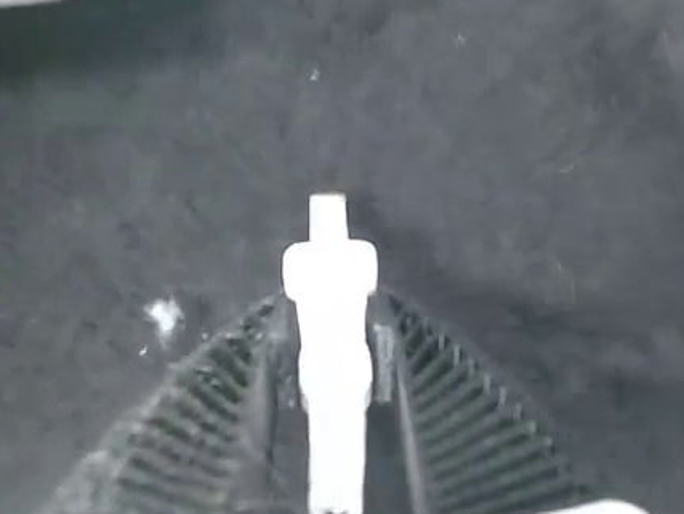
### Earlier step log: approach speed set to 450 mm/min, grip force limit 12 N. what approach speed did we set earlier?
450 mm/min

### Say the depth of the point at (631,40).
12.8 cm

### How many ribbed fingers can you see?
There are two ribbed fingers.

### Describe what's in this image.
A wrist-camera view looking down at a dark grey surface, with a bright white elongated part in the middle, ribbed dark gripper fingers on either side of it and a small whitish patch on the left.

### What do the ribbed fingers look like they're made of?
They look like flexible plastic or rubber.

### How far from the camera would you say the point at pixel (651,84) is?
12.9 cm

